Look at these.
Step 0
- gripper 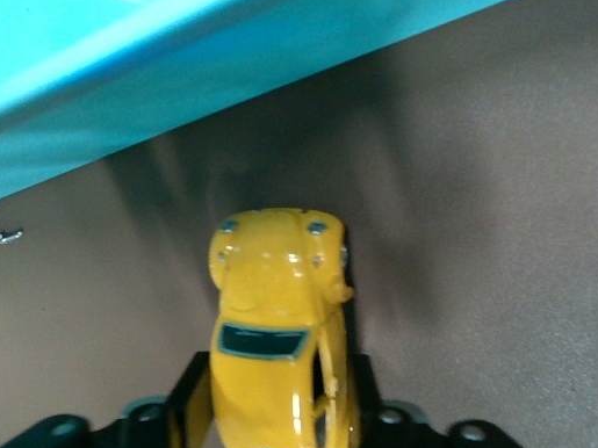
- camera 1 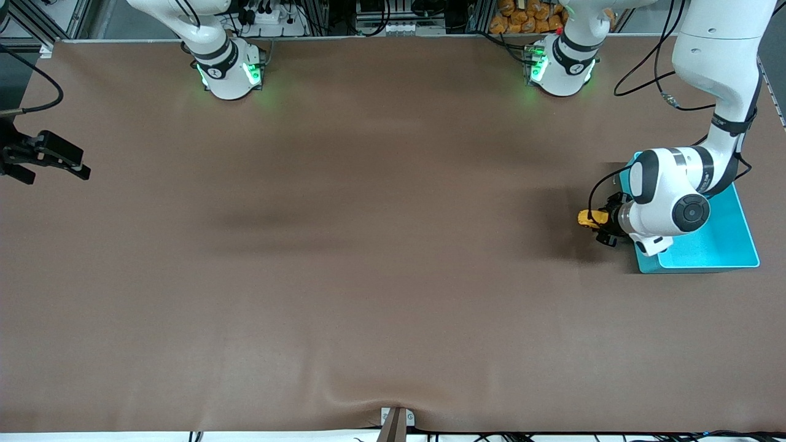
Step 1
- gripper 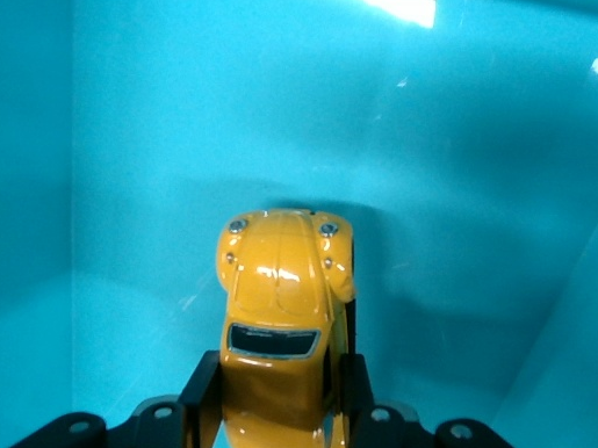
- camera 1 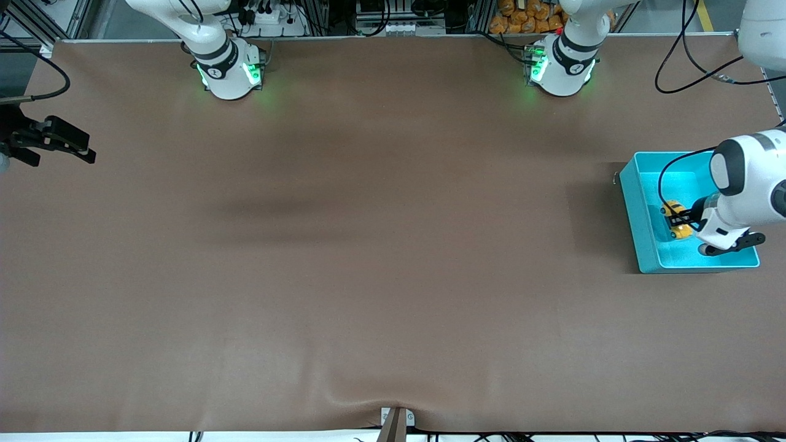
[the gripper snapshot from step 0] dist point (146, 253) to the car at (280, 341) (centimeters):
8
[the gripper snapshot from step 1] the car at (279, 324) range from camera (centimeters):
14
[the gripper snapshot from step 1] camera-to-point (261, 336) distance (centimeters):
14
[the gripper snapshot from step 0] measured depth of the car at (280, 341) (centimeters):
14
